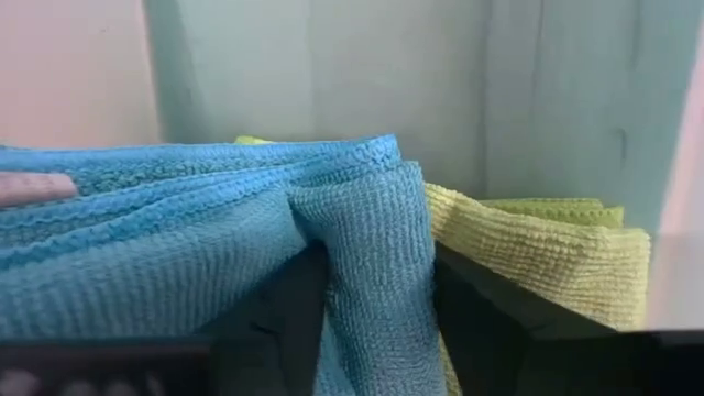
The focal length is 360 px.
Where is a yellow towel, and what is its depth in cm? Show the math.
Position in the image: (556, 243)
Opposite edges: (429, 184), (645, 280)
Apparent size = √((645 - 429)² + (280 - 184)²) = 236 px
True size ≈ 6.8 cm
Distance = focal length × true size / apparent size = 360 × 6.8 / 236 = 10.4 cm
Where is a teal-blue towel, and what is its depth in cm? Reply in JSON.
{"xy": [133, 257], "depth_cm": 8.1}
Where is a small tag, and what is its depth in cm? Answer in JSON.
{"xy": [28, 187], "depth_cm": 9.2}
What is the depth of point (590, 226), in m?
0.101
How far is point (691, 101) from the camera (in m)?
0.102
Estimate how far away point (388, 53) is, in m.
0.112
